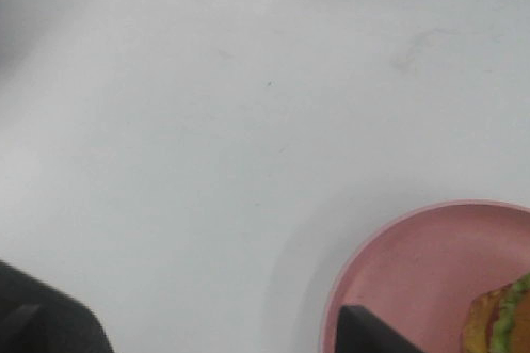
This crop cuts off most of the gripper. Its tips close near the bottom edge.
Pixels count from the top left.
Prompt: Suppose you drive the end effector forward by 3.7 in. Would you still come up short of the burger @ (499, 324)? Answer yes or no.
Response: yes

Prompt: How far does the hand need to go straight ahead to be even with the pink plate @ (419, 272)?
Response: 20.3 cm

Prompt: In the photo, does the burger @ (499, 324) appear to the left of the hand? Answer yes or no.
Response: no

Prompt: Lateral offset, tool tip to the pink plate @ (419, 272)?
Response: right: 15.0 cm

